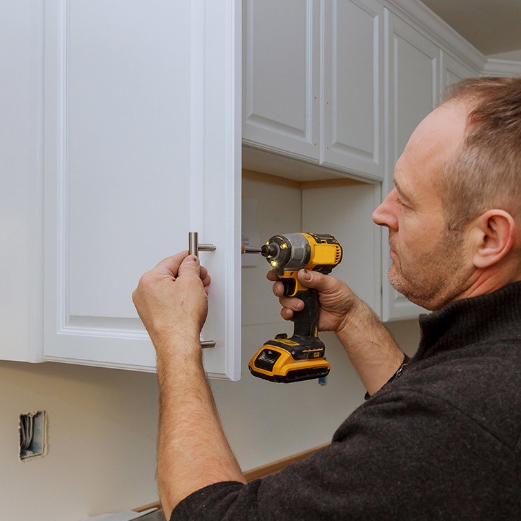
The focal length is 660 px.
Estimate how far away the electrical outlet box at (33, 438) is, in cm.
157.8
